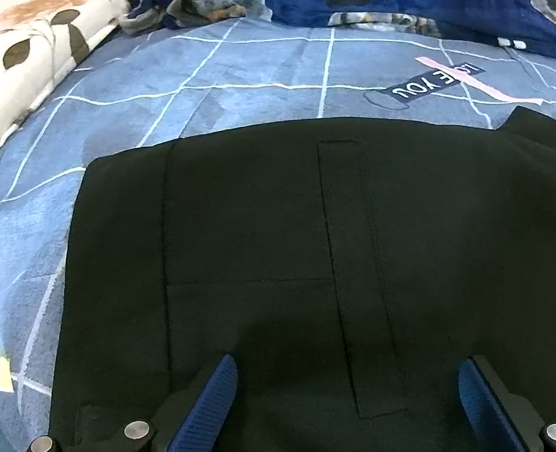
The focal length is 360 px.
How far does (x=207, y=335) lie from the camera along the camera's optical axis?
11.3cm

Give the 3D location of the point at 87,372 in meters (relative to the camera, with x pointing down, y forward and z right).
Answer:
(0.049, 0.108, -0.071)

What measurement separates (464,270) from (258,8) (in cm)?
40.7

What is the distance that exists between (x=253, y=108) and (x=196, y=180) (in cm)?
13.2

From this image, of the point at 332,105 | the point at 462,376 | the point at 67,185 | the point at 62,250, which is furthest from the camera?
the point at 332,105

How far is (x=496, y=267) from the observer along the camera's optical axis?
0.394 ft

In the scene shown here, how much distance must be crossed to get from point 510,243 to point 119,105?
305 mm

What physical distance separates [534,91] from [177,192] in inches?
13.69

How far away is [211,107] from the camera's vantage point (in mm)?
261

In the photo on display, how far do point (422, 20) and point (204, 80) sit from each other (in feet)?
0.880

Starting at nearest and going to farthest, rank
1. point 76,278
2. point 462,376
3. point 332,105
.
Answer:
1. point 462,376
2. point 76,278
3. point 332,105

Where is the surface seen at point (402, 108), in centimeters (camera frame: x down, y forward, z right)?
(-9.0, 24.8, 9.0)

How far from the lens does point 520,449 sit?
0.174 ft

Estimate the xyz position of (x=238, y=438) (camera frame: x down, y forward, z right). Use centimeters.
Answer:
(6.2, 9.4, -1.4)

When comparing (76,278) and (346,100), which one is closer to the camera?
(76,278)

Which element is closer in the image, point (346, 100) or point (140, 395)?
point (140, 395)

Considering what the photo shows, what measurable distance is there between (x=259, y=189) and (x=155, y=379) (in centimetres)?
8.0

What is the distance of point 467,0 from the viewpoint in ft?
1.093

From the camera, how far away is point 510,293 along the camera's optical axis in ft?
0.375

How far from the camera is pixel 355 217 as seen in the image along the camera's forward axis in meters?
0.132

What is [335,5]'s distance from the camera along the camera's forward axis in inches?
14.27

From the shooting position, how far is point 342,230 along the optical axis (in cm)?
13.0

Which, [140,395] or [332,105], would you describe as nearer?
[140,395]
